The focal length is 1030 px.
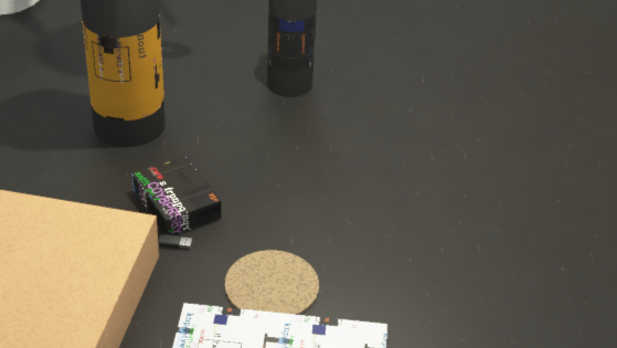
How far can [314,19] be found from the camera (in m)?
1.273

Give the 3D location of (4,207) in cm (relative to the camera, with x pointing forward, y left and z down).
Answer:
(105.5, 31.2, 3.4)

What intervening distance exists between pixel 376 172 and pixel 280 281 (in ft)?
0.708

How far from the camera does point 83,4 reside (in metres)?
1.131

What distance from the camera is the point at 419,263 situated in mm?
1105

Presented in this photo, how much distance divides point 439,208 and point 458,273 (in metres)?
0.103

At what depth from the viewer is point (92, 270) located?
3.255 feet

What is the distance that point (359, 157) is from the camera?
1239 millimetres

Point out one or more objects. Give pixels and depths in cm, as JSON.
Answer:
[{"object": "box", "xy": [23, 306], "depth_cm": 95.2}, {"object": "bottle", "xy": [121, 24], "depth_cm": 112.6}]

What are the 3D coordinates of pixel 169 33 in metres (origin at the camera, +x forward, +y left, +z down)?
(1.434, 0.195, -0.196)

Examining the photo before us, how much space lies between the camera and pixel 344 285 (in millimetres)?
1074

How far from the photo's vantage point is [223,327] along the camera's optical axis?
100.3 cm

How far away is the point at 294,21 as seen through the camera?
1256 millimetres
